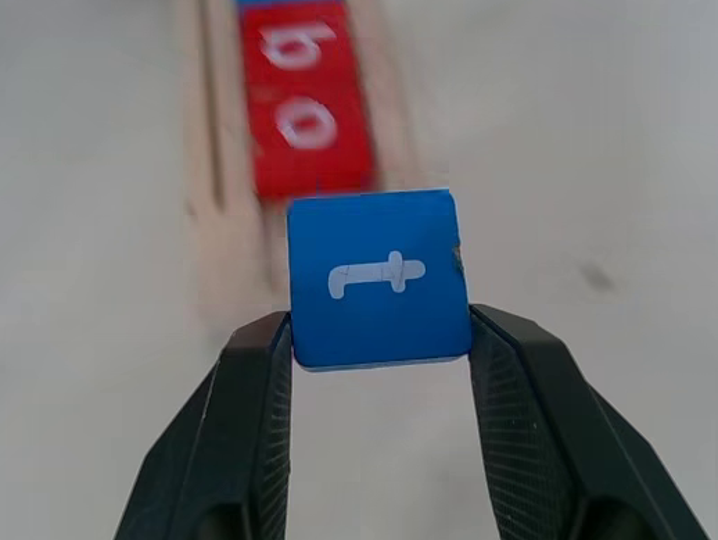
(1) Which is the more distant of the spot at pixel <368, 364> and the spot at pixel <226, 378>?
Solution: The spot at pixel <368, 364>
(2) How much is the distance from the spot at pixel <172, 429> to the spot at pixel <377, 297>?
Solution: 4.2cm
(3) For the log: distance between the spot at pixel <368, 364> and the spot at pixel <255, 329>?
Solution: 2.0cm
(4) From the camera's point of view, is the spot at pixel <172, 429> or the spot at pixel <255, 329> farther away?
Solution: The spot at pixel <255, 329>
(5) How far away from the viewer does the spot at pixel <605, 286> sit?
Solution: 15.4cm
(6) The spot at pixel <397, 318> is how far from the camera?
Solution: 9.4cm
(7) Estimate the distance between the camera and the spot at pixel <377, 297>.
Solution: 9.5cm
(8) what's the real distance the spot at pixel <226, 378> to the spot at pixel <605, 286>
Solution: 12.0cm
